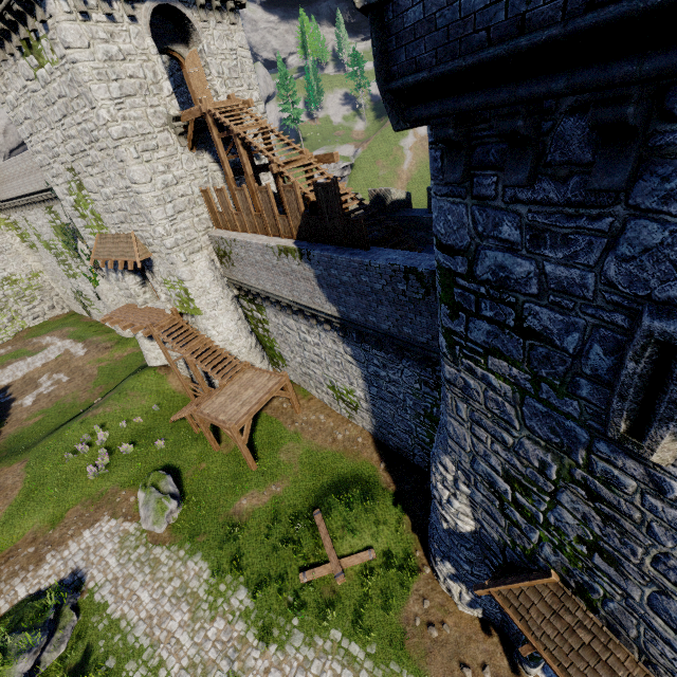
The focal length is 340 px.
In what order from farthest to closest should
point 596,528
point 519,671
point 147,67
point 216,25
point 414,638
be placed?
1. point 216,25
2. point 147,67
3. point 414,638
4. point 519,671
5. point 596,528

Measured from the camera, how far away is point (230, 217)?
17.2m

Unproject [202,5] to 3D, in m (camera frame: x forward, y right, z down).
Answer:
(16.56, -6.65, -16.28)

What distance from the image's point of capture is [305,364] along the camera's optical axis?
19.2 metres

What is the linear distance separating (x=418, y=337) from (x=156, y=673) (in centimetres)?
1433

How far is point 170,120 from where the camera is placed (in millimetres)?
16078

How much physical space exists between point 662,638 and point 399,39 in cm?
924

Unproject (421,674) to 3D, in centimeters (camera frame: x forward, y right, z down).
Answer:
(1015, 249, 1007)

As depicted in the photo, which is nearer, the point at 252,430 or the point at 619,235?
the point at 619,235

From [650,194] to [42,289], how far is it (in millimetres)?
53342

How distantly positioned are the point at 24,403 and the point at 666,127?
3818cm

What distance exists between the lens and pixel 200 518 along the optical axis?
51.5 ft

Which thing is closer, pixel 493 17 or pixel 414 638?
pixel 493 17

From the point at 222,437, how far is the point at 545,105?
66.0 feet

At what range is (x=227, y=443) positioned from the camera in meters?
19.2

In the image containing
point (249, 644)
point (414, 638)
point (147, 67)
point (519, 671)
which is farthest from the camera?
point (147, 67)

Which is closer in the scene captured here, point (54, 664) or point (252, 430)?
point (54, 664)

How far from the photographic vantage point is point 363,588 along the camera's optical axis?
12289mm

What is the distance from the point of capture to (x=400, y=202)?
14.1m

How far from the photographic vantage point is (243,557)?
14.0 meters

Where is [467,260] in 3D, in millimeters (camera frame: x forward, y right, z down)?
(5445, 2068, -1251)

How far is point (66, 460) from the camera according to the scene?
19891mm

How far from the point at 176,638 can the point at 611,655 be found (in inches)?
529
